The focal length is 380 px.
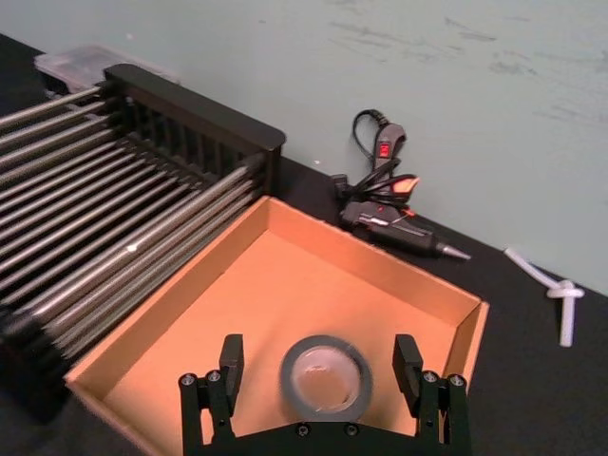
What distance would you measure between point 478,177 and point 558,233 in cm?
8.7

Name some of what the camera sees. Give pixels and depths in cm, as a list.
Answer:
- silver tape (325, 375): 26.6 cm

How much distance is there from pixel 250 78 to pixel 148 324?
289mm

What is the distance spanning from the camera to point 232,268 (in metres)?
0.323

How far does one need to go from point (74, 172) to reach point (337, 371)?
316 mm

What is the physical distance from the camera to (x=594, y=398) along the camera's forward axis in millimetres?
276

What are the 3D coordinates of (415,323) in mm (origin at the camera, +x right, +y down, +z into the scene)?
(90, 74, 306)

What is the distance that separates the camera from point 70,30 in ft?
1.749

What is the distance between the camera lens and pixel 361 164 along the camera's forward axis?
401 millimetres

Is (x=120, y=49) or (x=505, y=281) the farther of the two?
(x=120, y=49)

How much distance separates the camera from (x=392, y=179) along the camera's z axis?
0.344 metres

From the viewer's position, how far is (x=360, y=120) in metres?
0.371

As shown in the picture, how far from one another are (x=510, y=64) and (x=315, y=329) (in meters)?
0.250

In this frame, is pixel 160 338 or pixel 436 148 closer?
pixel 160 338

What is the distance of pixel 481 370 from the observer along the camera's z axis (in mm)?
283

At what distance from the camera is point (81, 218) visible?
324mm

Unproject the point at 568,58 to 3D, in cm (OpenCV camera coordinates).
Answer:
(18.4, -12.3, 26.1)

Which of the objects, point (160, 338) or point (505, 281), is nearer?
point (160, 338)
